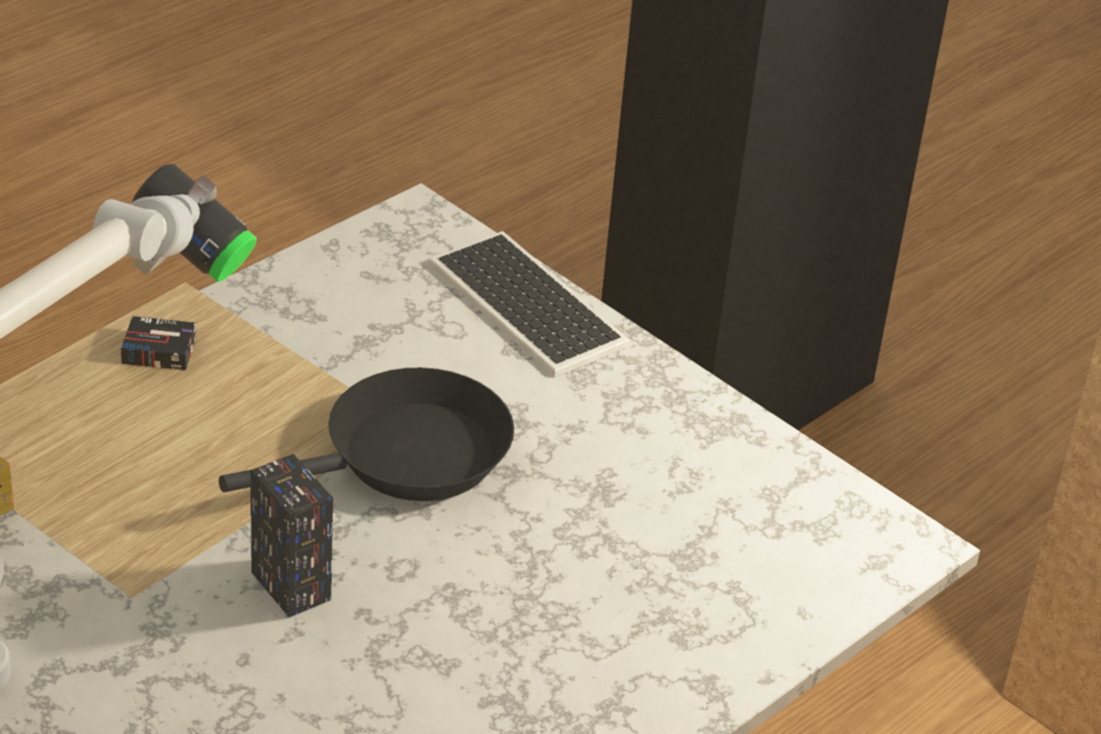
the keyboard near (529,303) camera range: 11.2 ft
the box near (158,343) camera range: 10.7 ft
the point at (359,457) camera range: 10.3 ft
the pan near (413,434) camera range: 10.4 ft
